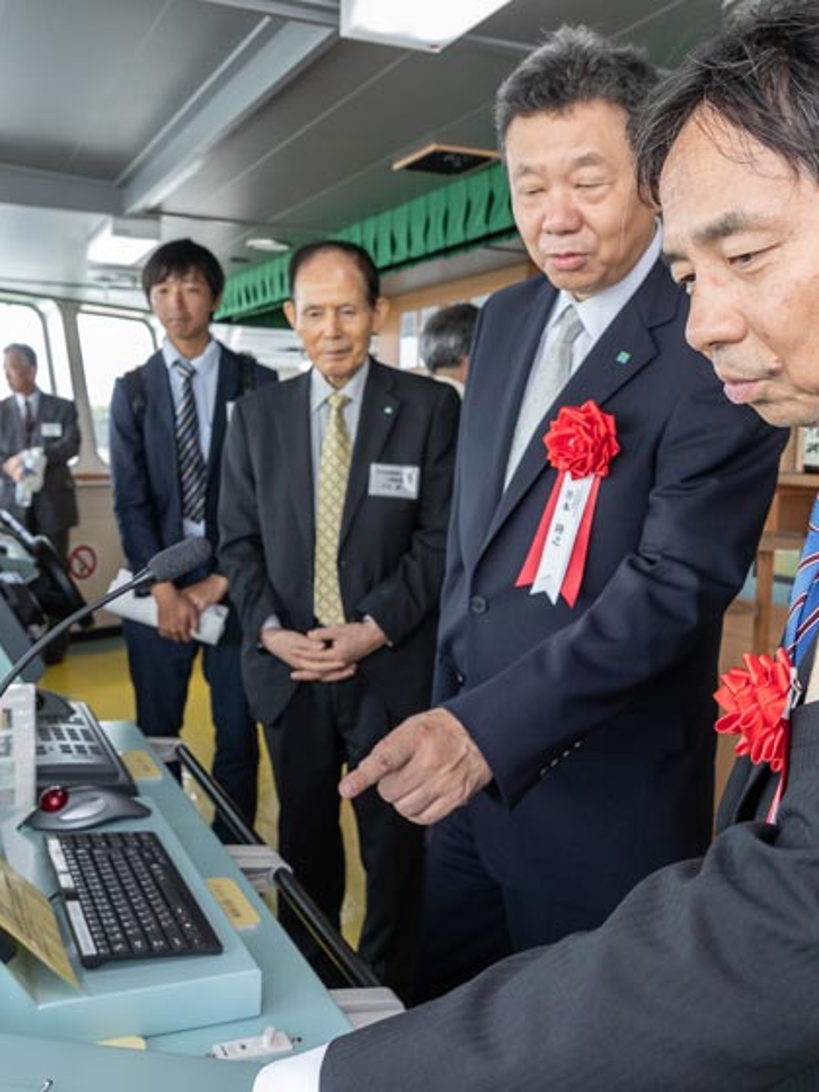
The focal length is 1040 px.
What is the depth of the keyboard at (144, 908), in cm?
111.4
